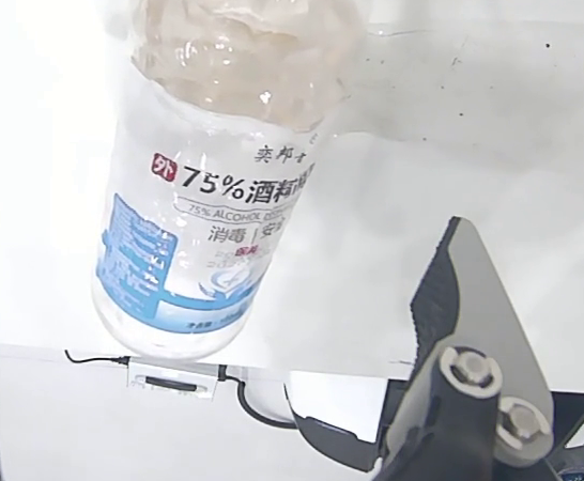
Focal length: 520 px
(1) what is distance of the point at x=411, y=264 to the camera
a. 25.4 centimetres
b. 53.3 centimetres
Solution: a
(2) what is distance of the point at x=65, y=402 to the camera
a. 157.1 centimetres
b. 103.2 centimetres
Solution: a
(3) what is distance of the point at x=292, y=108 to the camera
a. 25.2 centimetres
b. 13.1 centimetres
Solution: b
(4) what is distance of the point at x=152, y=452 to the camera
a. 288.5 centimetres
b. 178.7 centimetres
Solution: b
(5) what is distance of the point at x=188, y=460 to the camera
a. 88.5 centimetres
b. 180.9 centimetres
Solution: b
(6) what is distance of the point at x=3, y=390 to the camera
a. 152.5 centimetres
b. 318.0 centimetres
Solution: a
